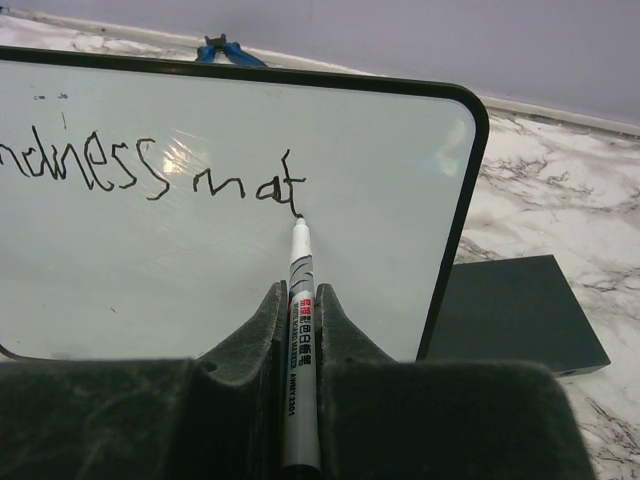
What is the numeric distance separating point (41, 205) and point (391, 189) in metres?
0.188

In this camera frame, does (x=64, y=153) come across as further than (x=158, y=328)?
No

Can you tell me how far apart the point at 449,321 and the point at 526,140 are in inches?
11.40

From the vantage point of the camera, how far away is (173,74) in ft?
0.558

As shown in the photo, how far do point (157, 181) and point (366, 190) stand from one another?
0.105 meters

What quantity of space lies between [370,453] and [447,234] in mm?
177

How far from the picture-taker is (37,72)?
0.174m

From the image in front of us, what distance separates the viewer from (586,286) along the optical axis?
1.176 feet

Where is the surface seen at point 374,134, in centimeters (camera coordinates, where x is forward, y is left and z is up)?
(17.4, -2.3, 4.8)

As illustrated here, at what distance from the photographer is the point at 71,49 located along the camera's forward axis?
1.732 ft

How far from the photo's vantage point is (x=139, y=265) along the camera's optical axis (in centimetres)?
22.6

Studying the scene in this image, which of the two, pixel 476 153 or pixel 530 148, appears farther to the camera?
pixel 530 148

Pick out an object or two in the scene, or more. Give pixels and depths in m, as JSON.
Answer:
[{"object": "marker", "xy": [300, 340], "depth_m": 0.108}]

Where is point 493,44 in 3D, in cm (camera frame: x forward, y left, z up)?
(47.4, -20.8, 24.3)

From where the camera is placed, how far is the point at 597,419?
11.52 inches

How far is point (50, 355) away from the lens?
27.5 centimetres

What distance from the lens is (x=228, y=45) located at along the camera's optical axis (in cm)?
51.9

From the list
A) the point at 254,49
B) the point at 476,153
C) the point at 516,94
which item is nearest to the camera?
the point at 476,153
